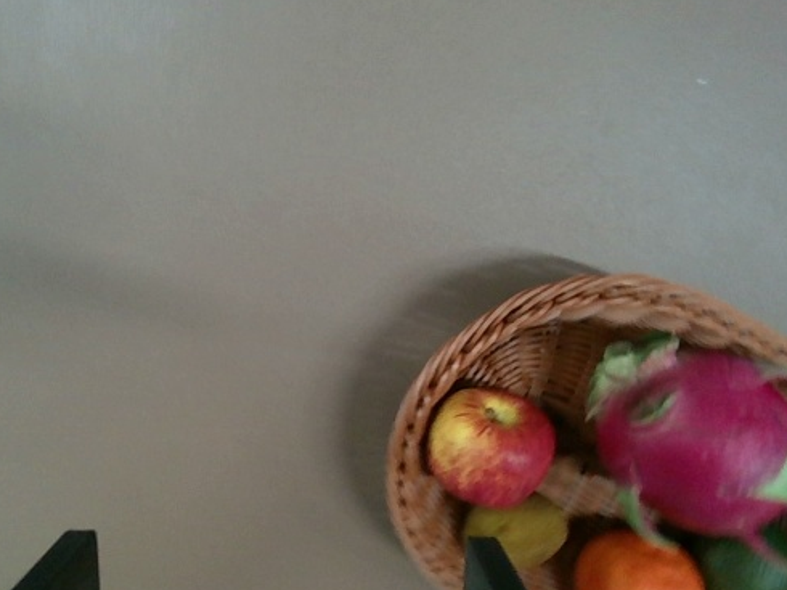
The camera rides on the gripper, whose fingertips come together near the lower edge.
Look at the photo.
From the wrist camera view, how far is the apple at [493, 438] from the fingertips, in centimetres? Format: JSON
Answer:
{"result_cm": 21.7}
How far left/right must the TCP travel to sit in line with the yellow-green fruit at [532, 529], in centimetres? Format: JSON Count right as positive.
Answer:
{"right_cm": 14.2}
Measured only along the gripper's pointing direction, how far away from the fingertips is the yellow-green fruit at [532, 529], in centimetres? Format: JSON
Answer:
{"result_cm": 21.8}
